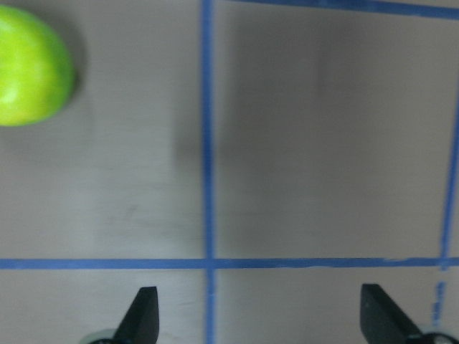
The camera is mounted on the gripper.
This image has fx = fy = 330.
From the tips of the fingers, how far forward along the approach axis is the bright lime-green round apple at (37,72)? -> approx. 97 millimeters
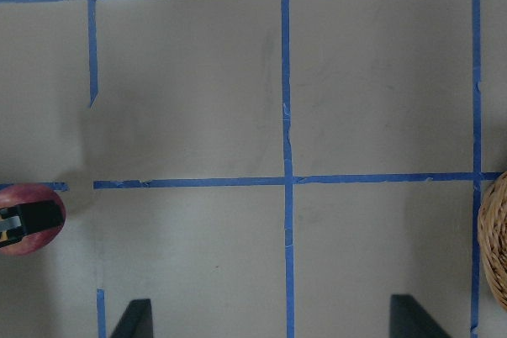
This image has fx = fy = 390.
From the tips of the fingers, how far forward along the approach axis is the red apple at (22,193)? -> approx. 279 millimeters
